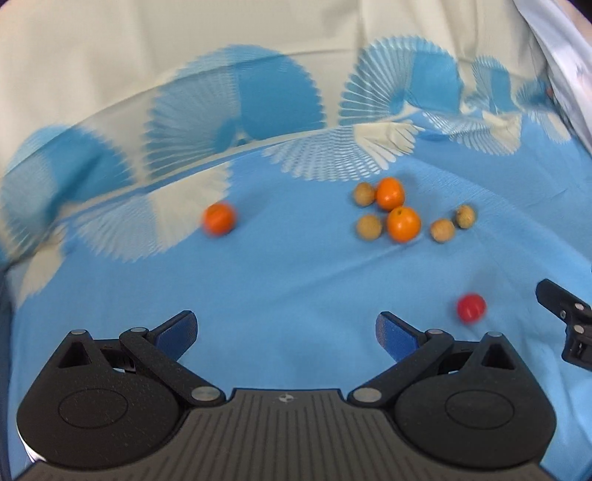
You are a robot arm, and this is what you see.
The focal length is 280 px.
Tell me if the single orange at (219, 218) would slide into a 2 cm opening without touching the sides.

No

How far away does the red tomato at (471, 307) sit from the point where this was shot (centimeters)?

21.7 cm

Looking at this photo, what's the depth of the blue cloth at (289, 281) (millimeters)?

274 mm

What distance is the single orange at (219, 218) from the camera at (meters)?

0.302 m

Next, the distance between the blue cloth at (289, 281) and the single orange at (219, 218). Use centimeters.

10.6 cm

